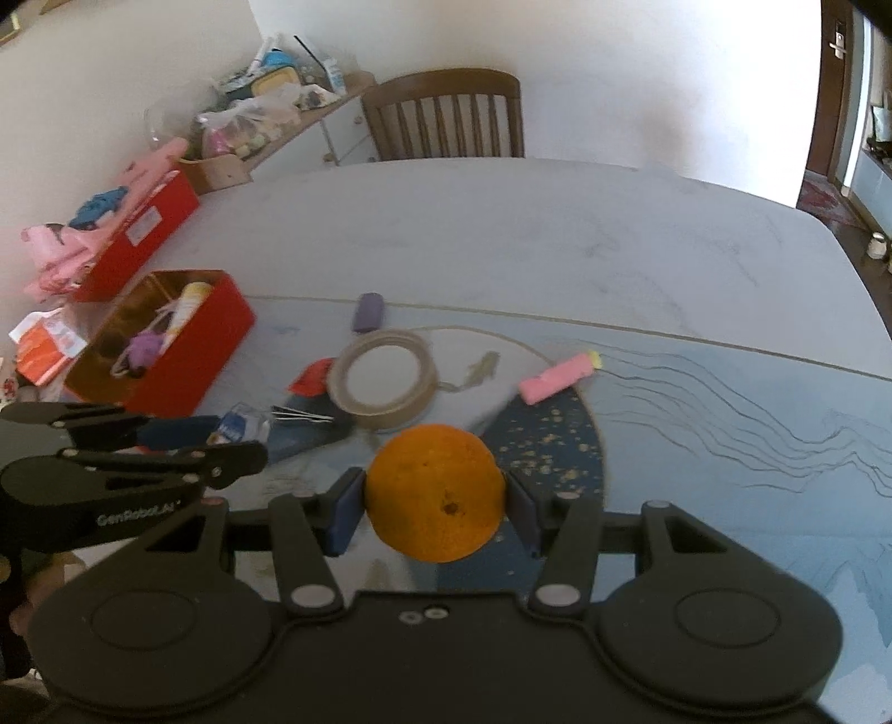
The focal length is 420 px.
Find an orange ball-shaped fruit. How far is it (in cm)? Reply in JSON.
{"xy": [435, 486], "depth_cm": 12.1}
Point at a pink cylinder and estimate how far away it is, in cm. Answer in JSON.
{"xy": [568, 373], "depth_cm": 26.6}
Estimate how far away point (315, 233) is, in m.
0.47
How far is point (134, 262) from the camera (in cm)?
57.2
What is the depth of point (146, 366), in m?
0.33
